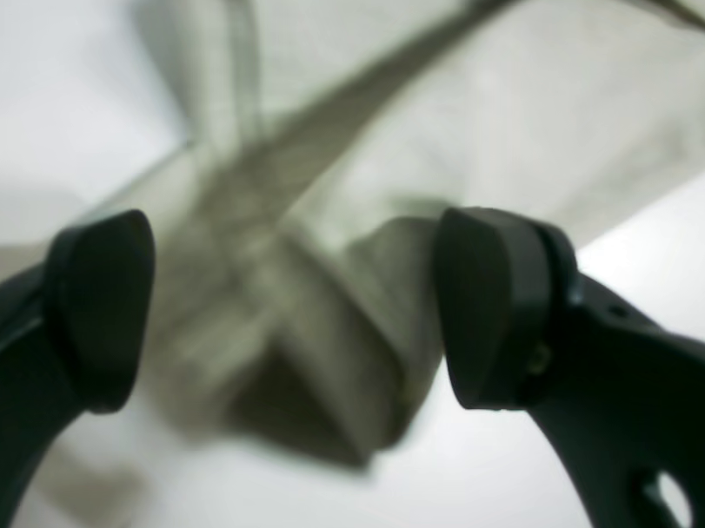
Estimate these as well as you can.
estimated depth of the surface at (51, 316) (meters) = 0.07
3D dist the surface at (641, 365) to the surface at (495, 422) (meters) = 0.13
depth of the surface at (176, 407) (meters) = 0.16
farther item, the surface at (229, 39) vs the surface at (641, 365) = surface at (229, 39)
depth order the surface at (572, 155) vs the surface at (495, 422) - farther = surface at (495, 422)
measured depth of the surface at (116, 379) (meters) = 0.09
